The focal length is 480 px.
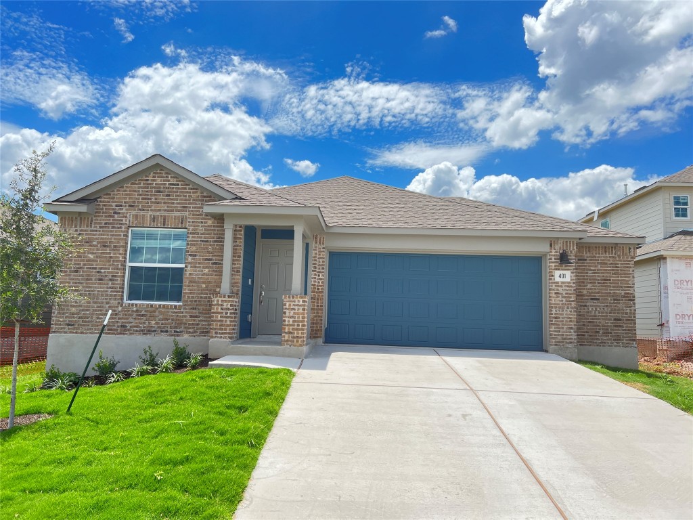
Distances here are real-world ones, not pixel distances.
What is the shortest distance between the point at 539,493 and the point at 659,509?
0.99 meters

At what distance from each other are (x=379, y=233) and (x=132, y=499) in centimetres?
830

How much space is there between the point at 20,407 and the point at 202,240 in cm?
448

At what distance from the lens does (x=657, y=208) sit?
17922 mm

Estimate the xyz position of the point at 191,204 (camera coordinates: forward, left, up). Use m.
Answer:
(10.33, 3.36, 1.20)

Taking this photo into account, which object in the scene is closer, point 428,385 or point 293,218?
point 428,385

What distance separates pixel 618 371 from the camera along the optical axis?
10.5 m

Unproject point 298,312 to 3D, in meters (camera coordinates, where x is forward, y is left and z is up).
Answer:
(9.36, 0.95, -1.03)

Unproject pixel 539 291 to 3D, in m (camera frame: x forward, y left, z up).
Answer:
(11.45, -4.65, -0.76)

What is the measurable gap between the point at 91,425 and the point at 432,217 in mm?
8834

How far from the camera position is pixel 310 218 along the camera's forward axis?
998 cm

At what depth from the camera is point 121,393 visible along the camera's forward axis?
23.2 feet

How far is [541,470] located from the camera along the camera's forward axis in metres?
4.80

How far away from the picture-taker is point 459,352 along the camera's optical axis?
35.3ft

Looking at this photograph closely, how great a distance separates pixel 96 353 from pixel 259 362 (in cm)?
397

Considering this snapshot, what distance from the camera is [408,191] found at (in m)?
14.7

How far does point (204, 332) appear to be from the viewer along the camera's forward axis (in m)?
10.0

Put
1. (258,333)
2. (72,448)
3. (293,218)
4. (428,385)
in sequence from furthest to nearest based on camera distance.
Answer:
1. (258,333)
2. (293,218)
3. (428,385)
4. (72,448)

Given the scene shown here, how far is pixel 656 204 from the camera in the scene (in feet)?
59.0

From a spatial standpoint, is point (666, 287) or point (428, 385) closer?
point (428, 385)

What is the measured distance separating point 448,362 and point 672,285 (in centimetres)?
1082

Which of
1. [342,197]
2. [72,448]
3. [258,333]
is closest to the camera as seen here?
[72,448]

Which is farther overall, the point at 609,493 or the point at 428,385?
the point at 428,385
